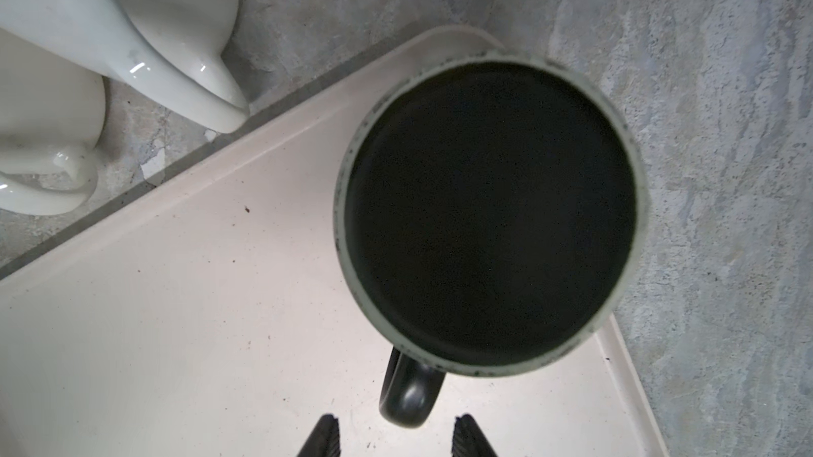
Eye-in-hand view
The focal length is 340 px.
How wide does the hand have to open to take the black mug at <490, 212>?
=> 0.078 meters.
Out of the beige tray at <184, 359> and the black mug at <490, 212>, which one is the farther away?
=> The beige tray.
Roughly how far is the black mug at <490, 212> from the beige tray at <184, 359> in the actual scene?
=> 0.213 meters.
